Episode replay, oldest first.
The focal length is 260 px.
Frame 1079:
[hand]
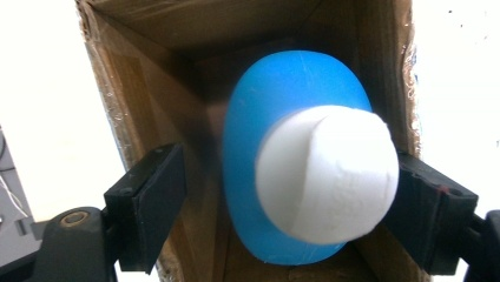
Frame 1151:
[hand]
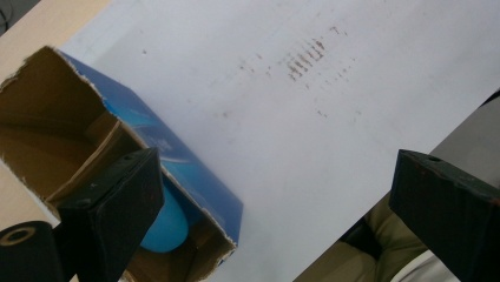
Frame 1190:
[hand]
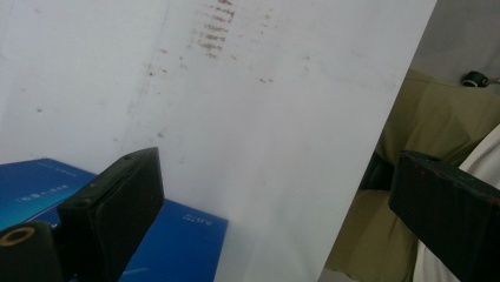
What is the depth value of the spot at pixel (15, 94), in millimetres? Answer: 319 millimetres
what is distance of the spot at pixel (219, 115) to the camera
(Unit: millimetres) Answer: 319 millimetres
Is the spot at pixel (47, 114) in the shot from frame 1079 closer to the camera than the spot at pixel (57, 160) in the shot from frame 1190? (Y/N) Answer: Y
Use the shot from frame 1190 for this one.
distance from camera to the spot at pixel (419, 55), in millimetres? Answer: 978 millimetres
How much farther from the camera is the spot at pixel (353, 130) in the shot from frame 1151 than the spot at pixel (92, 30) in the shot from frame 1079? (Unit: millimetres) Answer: 311 millimetres
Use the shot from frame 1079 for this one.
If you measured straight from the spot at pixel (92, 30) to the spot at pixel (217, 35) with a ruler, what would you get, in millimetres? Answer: 88 millimetres
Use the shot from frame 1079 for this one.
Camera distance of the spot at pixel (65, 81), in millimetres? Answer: 260 millimetres
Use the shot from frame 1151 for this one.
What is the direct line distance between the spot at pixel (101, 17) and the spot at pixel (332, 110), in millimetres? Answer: 383 millimetres
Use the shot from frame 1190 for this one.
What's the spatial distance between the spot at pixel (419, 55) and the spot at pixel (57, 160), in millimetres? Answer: 1166 millimetres
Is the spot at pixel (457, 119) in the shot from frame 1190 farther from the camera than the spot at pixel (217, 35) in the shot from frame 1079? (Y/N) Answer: Y
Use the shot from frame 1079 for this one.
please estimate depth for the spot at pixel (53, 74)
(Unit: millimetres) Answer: 260 millimetres
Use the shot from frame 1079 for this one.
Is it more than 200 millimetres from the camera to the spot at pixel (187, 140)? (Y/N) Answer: N
